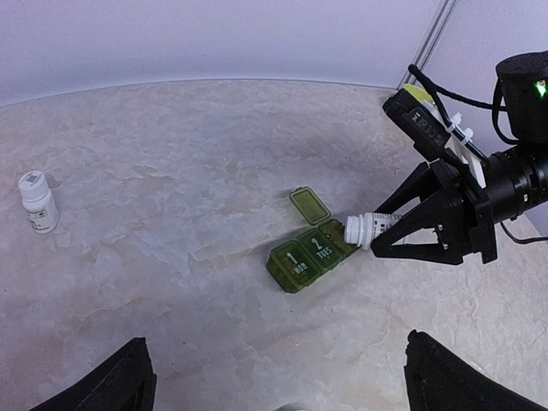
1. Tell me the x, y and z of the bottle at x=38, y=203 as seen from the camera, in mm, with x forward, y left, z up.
(196, 194, 2)
